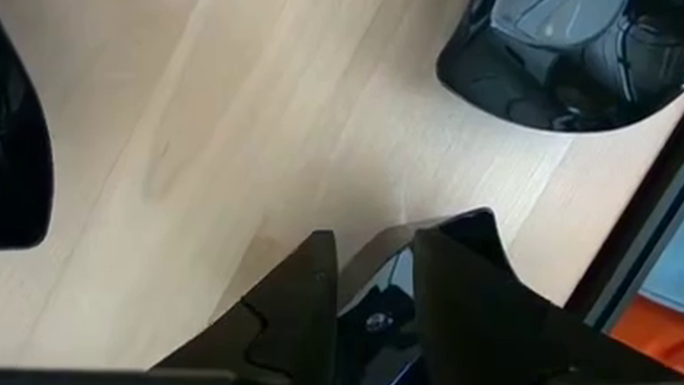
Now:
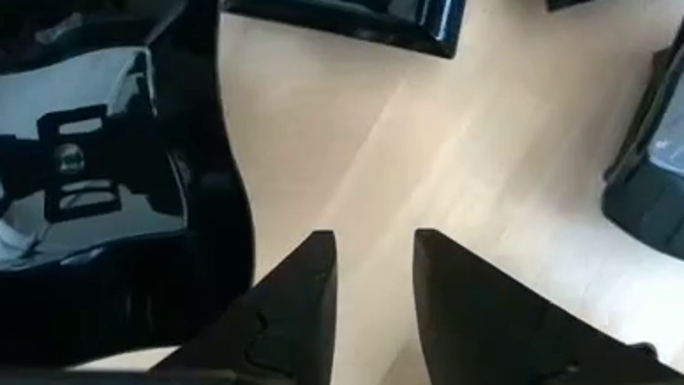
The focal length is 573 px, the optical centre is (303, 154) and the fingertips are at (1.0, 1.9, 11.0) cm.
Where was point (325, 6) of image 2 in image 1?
out of view
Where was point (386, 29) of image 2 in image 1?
out of view
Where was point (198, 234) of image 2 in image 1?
[3, 131]
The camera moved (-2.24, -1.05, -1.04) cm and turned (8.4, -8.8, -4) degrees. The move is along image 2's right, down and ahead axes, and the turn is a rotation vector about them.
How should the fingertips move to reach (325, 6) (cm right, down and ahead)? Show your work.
In image 1: out of view, so can't triangulate
Depth by eye ≈ 15.3 cm
Right of the camera = (x - centre x) * depth / focal length = (325 - 303) * 15.3 / 573 = 0.6 cm
Down from the camera = (y - centre y) * depth / focal length = (6 - 154) * 15.3 / 573 = -4.0 cm
Offset = (right, down, depth) - fingertips = (0.6, -4.0, 15.3) - (1.0, 1.9, 11.0) = (-0.4, -5.9, 4.3) cm
If I closed now, would that point be between the fingertips? no
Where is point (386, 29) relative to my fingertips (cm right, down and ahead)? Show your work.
In image 1: out of view, so can't triangulate
Depth by eye ≈ 15.6 cm
Right of the camera = (x - centre x) * depth / focal length = (386 - 303) * 15.6 / 573 = 2.3 cm
Down from the camera = (y - centre y) * depth / focal length = (29 - 154) * 15.6 / 573 = -3.4 cm
Offset = (right, down, depth) - fingertips = (2.3, -3.4, 15.6) - (1.0, 1.9, 11.0) = (1.3, -5.3, 4.6) cm
If I closed now, would that point be between the fingertips? no
